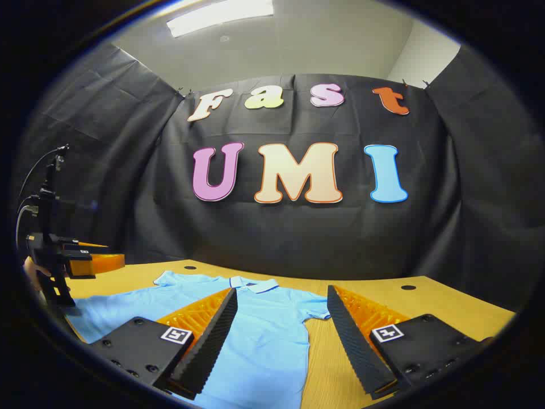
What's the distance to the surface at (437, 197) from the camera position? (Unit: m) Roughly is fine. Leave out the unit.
0.61
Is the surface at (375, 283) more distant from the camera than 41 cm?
Yes.
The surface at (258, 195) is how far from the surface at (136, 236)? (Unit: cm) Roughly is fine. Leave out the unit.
81
